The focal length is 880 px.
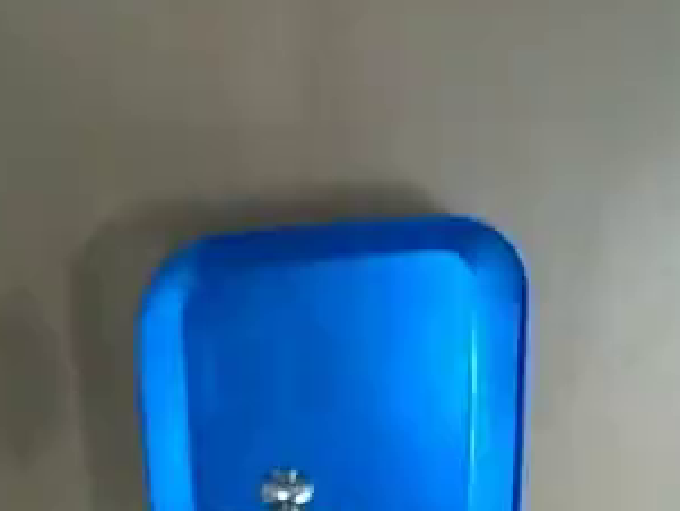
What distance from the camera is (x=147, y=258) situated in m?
0.19

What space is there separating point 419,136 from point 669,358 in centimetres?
9.6

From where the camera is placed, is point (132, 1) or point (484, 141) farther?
point (484, 141)

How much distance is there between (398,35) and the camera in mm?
196

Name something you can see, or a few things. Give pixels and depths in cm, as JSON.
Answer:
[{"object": "small blue tray", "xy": [333, 383], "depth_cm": 19.5}]

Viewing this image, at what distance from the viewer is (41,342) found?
0.19 m

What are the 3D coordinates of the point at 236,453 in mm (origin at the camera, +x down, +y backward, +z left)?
(43, -191, 23)

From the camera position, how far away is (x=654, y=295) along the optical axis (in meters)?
0.23

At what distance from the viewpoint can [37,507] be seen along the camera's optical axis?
196 mm

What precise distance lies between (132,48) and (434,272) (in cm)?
8.0

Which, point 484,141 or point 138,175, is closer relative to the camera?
point 138,175

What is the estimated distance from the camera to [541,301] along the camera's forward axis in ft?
0.72

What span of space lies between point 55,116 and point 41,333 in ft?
0.15

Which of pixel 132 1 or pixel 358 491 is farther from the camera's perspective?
pixel 358 491

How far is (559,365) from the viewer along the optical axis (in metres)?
0.23

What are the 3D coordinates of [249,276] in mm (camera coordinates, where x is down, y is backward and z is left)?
(5, -185, 19)

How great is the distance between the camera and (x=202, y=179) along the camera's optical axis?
19.0 cm

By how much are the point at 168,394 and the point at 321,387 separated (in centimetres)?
3.4
